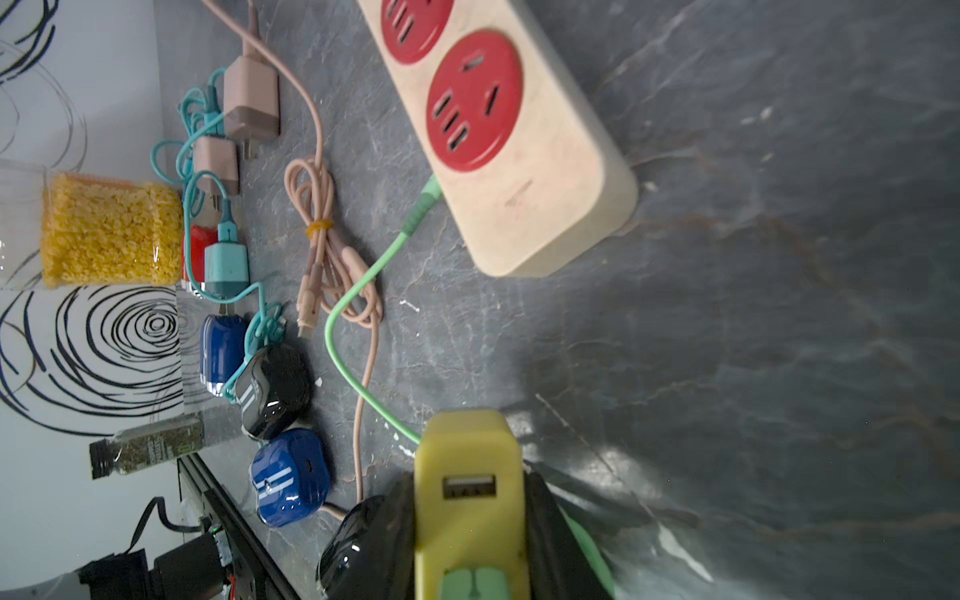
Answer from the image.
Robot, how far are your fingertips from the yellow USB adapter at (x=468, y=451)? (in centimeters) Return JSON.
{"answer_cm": 2.6}
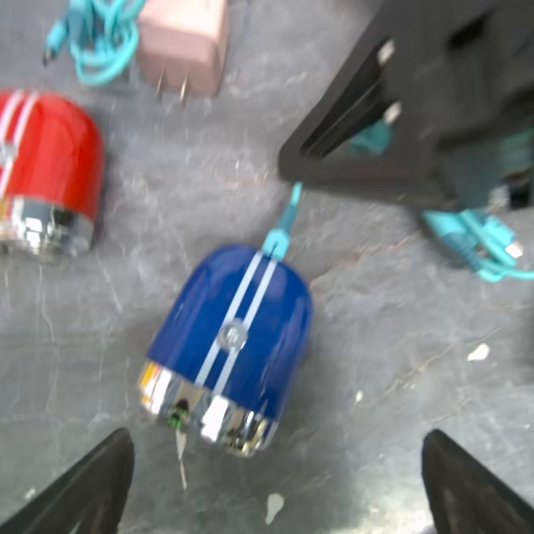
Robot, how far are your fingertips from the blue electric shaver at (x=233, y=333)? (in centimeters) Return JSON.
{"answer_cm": 3.5}
